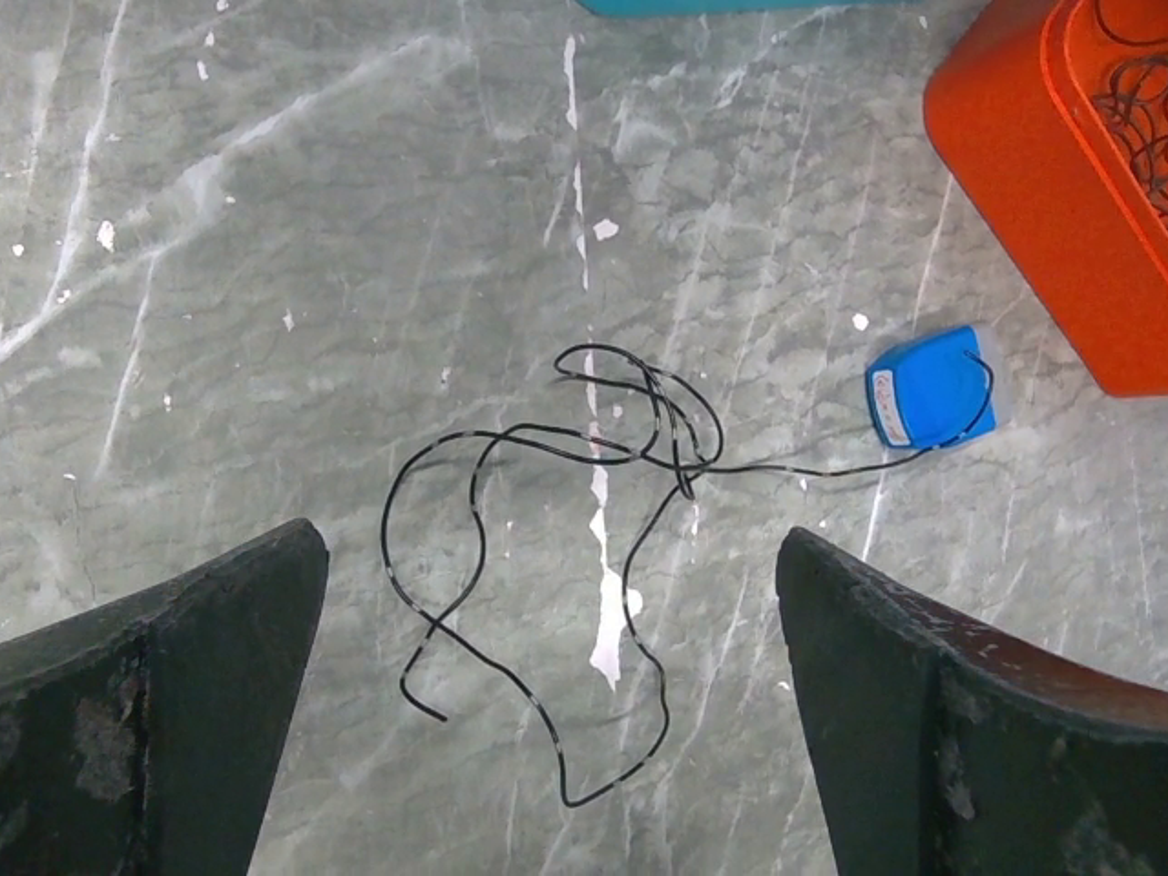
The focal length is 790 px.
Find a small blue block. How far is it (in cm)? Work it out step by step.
Pixel: (928, 382)
Endpoints: (870, 411), (989, 376)
Span in pixels = √((989 − 870)² + (411 − 376)²) = 124 px
Actual span ≈ 4.9 cm
Distance = focal length × actual span / span in pixels = 790 × 4.9 / 124 = 31.2 cm
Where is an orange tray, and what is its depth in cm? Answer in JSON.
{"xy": [1030, 154], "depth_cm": 29.7}
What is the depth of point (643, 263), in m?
0.267
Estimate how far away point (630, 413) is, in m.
0.265
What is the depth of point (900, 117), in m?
0.316
